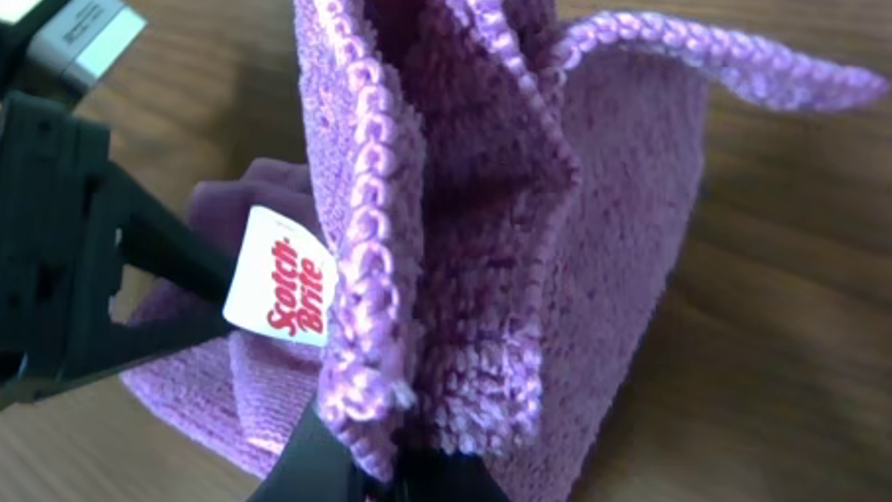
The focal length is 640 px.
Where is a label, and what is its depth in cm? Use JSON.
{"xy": [284, 286], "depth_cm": 16.7}
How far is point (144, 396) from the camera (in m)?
0.202
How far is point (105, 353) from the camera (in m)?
0.169
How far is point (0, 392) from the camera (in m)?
0.162
